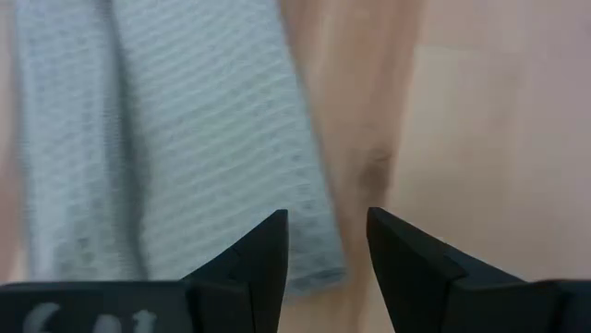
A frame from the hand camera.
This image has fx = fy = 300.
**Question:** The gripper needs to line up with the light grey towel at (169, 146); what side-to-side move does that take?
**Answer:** Left by 2.9 in

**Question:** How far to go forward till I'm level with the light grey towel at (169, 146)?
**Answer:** 1.7 in

